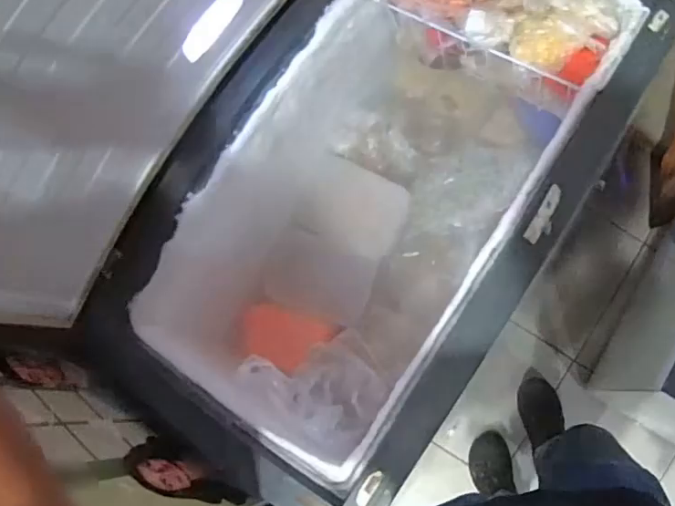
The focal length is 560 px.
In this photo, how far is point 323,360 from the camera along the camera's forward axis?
1070mm

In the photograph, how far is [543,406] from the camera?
1.320m

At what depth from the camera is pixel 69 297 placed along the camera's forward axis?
82.7cm

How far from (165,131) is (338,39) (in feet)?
1.170

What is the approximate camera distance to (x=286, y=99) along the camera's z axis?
960mm

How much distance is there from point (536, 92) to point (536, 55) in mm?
93

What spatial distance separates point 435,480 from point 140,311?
2.694ft

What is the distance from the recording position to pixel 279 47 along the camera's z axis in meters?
0.915

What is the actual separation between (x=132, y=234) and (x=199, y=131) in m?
0.199

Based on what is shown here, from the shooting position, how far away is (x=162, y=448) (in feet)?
2.682

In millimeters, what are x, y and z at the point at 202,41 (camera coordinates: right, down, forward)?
(-211, -317, 785)

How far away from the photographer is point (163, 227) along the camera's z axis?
0.908m

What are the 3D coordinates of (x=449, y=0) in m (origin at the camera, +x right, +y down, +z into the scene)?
(0.172, -0.443, 0.892)

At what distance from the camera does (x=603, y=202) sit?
135.0 cm

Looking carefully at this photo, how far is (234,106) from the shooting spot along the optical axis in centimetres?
90.6

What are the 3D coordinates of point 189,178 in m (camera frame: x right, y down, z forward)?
(-0.248, -0.128, 0.912)
